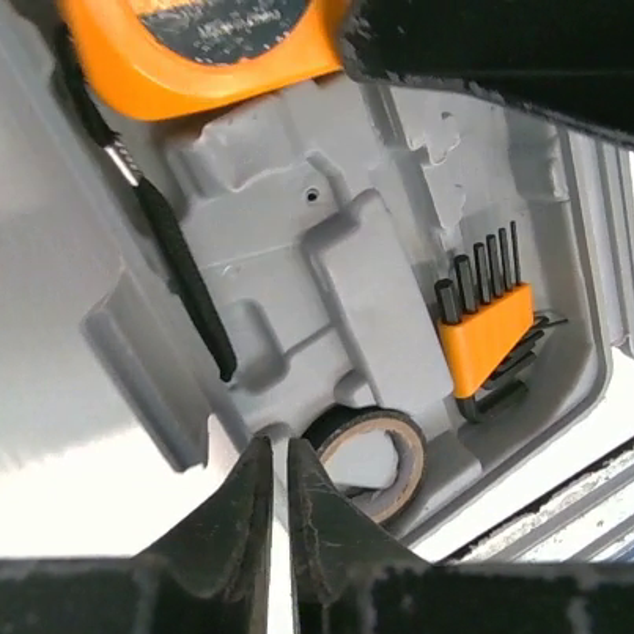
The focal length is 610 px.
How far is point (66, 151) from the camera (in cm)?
12.4
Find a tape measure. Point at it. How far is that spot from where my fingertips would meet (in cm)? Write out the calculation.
Where the fingertips would meet: pixel (278, 455), depth: about 14.9 cm
Tape measure: pixel (159, 58), depth: about 11.2 cm
Forward = object depth - fingertip depth = 11.2 - 14.9 = -3.7 cm
Right of the fingertips: about -2.1 cm
Down from the fingertips: about -7.8 cm
Straight-line distance = sqrt(forward^2 + right^2 + down^2) = sqrt((-3.7)^2 + (-2.1)^2 + (-7.8)^2) = 8.9 cm
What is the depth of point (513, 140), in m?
0.171
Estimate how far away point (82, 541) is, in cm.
17.0
